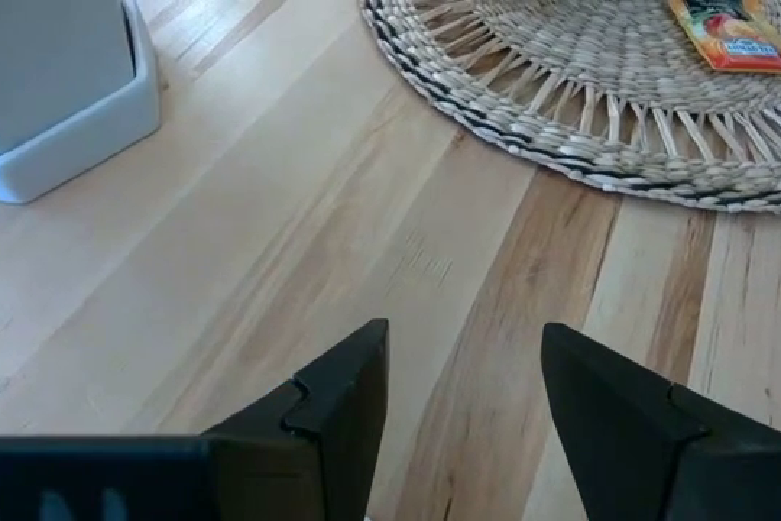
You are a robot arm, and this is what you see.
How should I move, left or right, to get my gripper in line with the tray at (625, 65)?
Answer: Right, as far as I can tell.
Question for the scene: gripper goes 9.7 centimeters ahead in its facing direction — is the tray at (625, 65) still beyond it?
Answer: yes
